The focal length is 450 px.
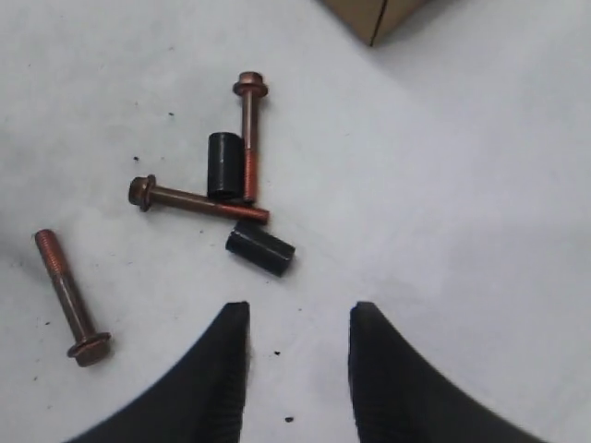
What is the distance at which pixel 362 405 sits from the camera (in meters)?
0.095

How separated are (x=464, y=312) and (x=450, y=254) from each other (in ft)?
0.108

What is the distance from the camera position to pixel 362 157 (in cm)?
27.2

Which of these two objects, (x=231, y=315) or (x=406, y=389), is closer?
(x=406, y=389)

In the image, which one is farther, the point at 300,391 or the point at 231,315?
the point at 300,391

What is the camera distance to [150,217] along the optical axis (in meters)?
0.260

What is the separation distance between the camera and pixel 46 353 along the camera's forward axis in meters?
0.242

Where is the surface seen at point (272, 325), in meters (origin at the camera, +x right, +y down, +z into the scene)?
(-0.012, 0.068, 0.249)

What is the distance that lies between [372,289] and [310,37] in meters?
0.161

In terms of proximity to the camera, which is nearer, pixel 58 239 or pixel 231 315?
pixel 231 315

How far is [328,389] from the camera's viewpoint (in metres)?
0.243

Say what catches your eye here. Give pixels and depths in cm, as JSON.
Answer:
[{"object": "sleeves", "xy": [261, 247], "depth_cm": 24.2}, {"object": "bolts", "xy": [249, 138], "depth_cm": 26.1}]

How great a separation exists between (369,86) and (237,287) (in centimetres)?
14.6

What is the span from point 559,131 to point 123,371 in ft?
0.944

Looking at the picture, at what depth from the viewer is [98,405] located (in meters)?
0.237

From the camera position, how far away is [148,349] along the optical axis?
9.61 inches

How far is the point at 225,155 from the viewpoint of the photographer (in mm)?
253

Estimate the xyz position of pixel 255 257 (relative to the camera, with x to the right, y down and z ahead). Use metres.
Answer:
(-0.021, 0.030, 0.243)
